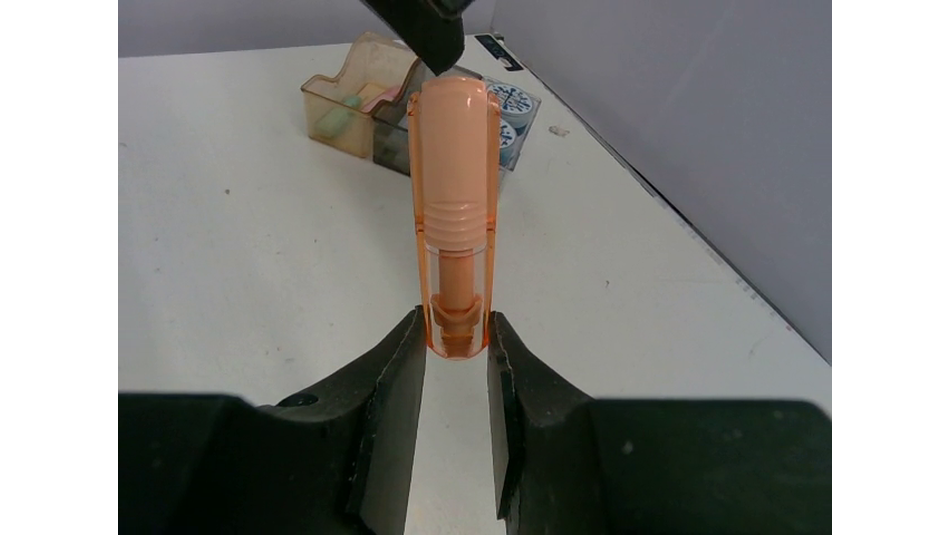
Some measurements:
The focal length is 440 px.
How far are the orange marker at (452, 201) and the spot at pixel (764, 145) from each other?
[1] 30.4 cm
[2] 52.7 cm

[2] 52.7 cm

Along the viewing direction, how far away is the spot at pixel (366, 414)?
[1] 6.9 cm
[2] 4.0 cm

[1] 6.9 cm

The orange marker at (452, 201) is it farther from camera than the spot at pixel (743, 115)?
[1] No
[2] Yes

[1] No

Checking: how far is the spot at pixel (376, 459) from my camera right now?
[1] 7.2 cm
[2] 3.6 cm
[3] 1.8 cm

[1] 7.2 cm

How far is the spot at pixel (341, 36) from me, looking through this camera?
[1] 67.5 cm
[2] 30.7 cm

[1] 67.5 cm

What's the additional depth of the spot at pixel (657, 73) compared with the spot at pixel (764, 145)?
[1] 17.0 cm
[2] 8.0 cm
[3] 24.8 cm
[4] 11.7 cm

[2] 8.0 cm

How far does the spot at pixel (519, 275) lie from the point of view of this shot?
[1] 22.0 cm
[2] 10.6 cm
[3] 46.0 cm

[3] 46.0 cm

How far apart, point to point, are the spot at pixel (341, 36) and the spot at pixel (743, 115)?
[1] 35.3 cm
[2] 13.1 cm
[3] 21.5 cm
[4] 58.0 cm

[4] 58.0 cm

